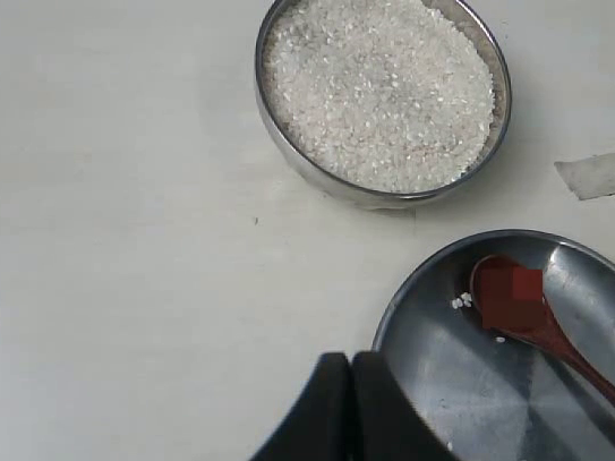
Prompt: In the gripper frame, what is the left/right and up/down move toward the wide steel plate at [493, 419]?
(A) left by 8 cm and down by 13 cm
(B) left by 8 cm and up by 13 cm
(C) right by 8 cm and down by 13 cm
(D) right by 8 cm and up by 13 cm
Response: (C)

Prompt: Going by the picture from the wrist, should the gripper shift up or shift down to point at the steel bowl at [382, 100]?
(A) up
(B) down
Response: (A)

Prompt: Would a move to the left bring the gripper in line with the wooden spoon at [583, 367]?
(A) No
(B) Yes
Response: (A)

Prompt: how much further forward from the jaw tips to the wooden spoon at [583, 367]
(A) 11 cm
(B) 17 cm
(C) 6 cm
Response: (B)

Prompt: Is the steel bowl at [382, 100] to your left, gripper-wise?
(A) Yes
(B) No
Response: (B)

Prompt: Determine the axial distance between the fingertips and the steel bowl at [382, 100].
(A) 20 cm
(B) 11 cm
Response: (A)

Prompt: If we only count the gripper's forward direction, how far is the wide steel plate at [493, 419] from the fingertips?
(A) 10 cm
(B) 16 cm
Response: (B)

